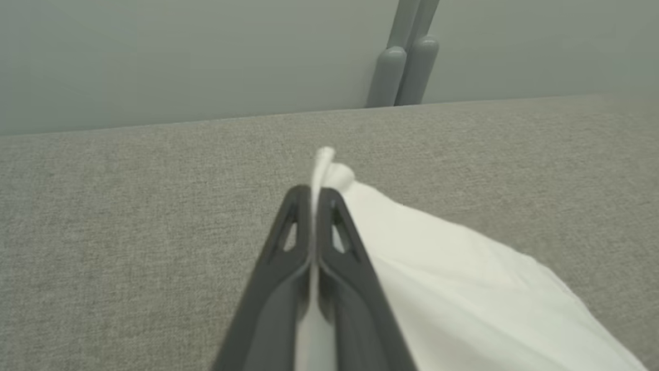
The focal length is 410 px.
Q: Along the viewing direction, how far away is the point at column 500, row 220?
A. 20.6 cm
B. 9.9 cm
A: A.
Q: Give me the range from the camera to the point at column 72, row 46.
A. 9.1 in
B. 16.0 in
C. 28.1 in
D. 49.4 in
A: B.
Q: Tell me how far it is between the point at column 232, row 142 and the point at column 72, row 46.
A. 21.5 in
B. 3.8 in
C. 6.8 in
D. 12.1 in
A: D.
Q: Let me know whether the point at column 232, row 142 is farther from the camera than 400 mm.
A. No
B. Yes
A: A.
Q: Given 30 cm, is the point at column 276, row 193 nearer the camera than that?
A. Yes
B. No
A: A.
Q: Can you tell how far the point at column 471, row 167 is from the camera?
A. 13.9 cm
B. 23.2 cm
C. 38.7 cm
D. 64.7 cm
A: B.
